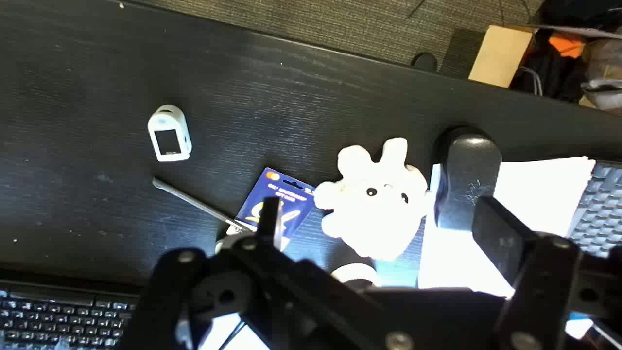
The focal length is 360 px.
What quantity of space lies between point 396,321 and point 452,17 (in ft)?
4.57

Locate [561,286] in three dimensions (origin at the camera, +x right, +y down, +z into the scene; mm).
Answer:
(62, 27, 89)

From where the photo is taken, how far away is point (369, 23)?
123.5 cm

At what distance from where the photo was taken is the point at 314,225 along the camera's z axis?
549 millimetres

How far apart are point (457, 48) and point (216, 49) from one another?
3.796ft

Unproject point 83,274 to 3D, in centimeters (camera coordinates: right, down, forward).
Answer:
(-34.9, 15.0, 54.4)

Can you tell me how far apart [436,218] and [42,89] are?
531 millimetres

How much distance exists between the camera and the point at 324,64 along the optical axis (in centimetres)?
42.1

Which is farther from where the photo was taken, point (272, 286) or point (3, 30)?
point (3, 30)

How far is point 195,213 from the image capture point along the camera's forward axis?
0.51m

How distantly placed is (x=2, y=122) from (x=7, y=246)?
198mm

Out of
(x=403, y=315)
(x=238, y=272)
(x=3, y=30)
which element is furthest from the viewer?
(x=3, y=30)

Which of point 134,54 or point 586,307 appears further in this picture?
point 134,54

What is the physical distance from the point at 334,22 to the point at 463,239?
907mm

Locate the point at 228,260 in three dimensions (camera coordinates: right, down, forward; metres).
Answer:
(-0.027, 0.027, 0.114)

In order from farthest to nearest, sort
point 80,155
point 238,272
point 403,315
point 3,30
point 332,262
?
point 332,262, point 80,155, point 3,30, point 238,272, point 403,315

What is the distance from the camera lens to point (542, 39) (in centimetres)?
112.5

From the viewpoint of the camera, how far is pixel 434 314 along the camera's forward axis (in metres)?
0.09

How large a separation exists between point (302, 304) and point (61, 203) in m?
0.51

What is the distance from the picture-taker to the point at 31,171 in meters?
0.45

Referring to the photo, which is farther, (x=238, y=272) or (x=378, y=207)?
(x=378, y=207)

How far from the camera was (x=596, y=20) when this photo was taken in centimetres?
100.2

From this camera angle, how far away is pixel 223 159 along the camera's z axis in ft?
1.54
